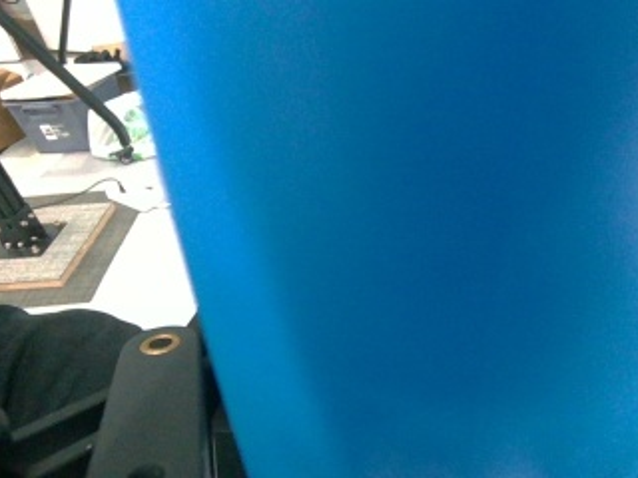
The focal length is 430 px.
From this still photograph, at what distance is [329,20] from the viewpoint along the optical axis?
36 mm

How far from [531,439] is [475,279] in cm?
3.0

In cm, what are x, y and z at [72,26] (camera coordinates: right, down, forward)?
(-154.8, -134.4, 286.4)

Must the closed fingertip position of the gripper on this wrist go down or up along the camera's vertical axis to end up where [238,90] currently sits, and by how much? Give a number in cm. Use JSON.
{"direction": "up", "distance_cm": 2.0}

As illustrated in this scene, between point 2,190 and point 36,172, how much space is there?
0.558 meters

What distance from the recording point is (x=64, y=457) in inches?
2.82

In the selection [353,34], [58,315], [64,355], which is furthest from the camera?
[58,315]

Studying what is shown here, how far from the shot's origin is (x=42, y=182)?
1.911m

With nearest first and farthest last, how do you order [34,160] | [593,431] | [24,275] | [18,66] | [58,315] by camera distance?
[593,431]
[58,315]
[24,275]
[34,160]
[18,66]

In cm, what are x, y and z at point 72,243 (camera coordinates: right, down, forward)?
(-81.6, 1.7, 151.5)

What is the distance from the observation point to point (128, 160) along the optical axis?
198.9 cm

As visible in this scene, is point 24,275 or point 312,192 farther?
point 24,275

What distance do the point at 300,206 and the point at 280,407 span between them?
33 millimetres

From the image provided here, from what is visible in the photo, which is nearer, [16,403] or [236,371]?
[236,371]

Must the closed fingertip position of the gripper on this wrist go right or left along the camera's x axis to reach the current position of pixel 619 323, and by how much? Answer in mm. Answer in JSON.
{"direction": "right", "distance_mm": 16}

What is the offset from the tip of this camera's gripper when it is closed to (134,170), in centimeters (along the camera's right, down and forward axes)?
(-79.5, -29.9, 179.7)

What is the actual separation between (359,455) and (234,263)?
0.036 meters

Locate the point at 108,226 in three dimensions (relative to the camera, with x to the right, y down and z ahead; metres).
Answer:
(-0.730, -0.045, 1.579)

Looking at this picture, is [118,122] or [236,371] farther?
[118,122]

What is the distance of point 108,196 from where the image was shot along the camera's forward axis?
173.8 centimetres

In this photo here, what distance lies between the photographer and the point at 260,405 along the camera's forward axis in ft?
0.214

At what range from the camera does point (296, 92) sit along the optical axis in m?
0.039

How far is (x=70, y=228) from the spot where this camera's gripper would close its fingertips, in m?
1.723

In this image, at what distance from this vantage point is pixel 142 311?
121.2cm

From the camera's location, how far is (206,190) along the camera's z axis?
47 millimetres

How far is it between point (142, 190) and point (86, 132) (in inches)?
22.39
